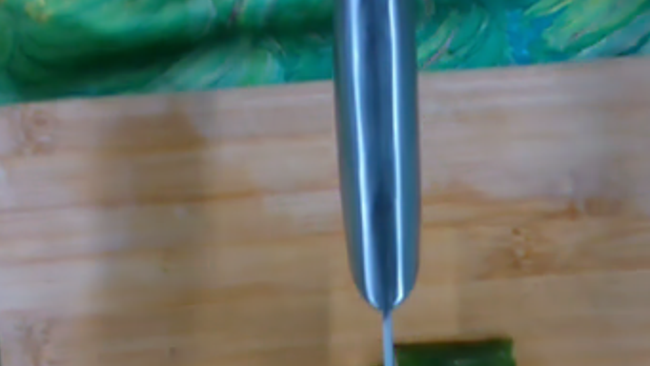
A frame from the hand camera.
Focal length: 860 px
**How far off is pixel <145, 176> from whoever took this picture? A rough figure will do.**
about 13 inches

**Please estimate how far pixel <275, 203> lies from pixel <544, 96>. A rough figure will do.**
about 4 inches

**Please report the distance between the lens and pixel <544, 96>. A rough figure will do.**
about 12 inches

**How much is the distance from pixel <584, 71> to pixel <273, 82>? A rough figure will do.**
about 5 inches

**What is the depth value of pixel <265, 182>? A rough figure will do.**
about 13 inches

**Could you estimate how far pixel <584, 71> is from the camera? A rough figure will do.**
about 12 inches

